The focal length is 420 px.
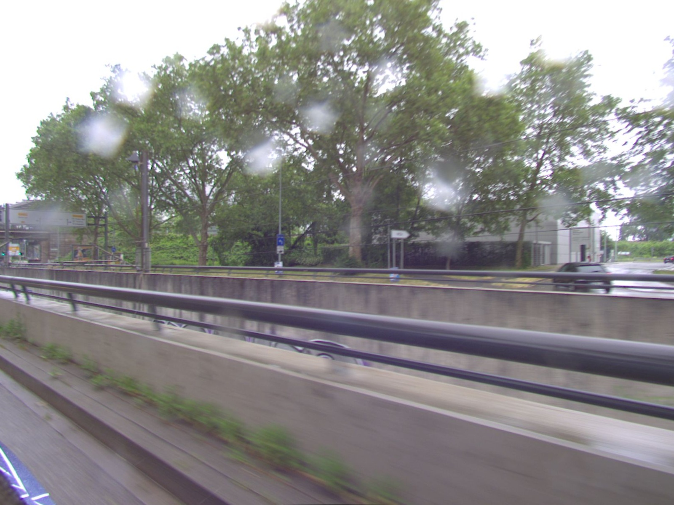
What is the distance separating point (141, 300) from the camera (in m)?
21.5

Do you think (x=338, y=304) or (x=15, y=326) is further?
(x=338, y=304)

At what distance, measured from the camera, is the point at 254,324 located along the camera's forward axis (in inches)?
606

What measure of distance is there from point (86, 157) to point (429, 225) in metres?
34.6

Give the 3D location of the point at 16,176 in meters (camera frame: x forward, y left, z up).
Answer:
(48.92, 37.15, 8.55)

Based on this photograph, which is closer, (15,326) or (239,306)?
(15,326)

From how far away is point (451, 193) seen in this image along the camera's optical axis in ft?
133

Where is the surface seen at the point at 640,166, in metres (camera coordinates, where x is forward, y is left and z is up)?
(28.34, -20.58, 5.69)

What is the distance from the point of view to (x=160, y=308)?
2016 cm

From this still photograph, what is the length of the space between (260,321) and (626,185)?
112 feet

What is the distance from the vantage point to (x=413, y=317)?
11.0 metres

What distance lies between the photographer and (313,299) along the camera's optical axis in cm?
1333

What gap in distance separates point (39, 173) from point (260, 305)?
47.3m

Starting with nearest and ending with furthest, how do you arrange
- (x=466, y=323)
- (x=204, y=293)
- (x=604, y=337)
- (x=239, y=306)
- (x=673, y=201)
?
(x=604, y=337)
(x=466, y=323)
(x=239, y=306)
(x=204, y=293)
(x=673, y=201)

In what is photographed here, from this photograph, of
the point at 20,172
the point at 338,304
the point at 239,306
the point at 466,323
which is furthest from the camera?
the point at 20,172

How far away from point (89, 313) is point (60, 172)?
1136 inches

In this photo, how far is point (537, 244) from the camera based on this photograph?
39.0 m

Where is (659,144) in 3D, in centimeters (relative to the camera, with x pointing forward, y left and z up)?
(3115, -2405, 779)

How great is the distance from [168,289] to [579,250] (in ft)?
134

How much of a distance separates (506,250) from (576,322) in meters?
34.1

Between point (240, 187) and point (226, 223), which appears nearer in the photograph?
point (226, 223)

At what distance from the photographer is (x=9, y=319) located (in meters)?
7.44

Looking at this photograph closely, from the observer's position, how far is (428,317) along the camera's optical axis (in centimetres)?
1072
